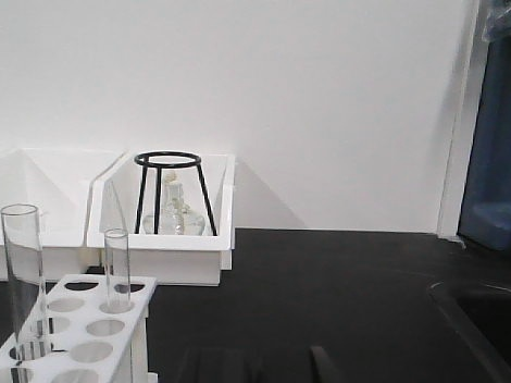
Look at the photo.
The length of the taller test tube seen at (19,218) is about 8.6 cm.
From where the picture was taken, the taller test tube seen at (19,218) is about 27.3 cm away.
